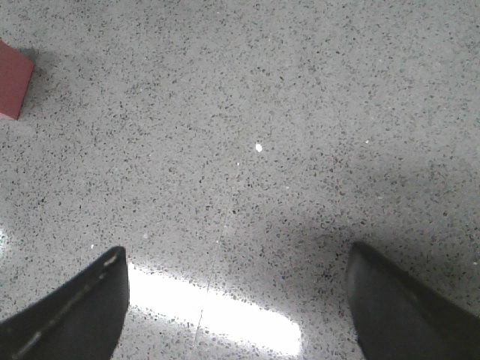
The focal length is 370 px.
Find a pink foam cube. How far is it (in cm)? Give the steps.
Pixel: (16, 67)
Endpoints: (16, 50), (16, 118)
Apparent size = 118 - 50 = 68 px
Physical size ≈ 6.2 cm
Distance from the camera = focal length · physical size / apparent size = 370 · 6.2 / 68 = 33.7 cm
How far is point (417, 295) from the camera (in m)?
0.083
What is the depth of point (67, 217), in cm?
32.1
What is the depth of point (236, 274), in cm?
28.2
